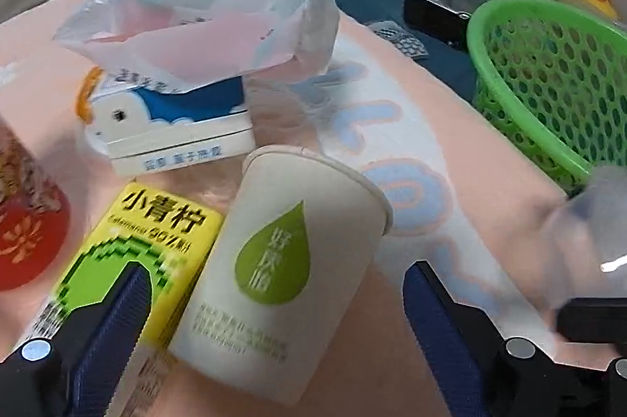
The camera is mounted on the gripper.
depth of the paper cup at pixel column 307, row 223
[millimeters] 137
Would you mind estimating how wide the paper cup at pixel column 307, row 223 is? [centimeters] 5.2
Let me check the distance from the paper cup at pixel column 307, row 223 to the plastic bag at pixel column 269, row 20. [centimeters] 7.9
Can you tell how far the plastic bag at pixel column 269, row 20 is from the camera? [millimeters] 155
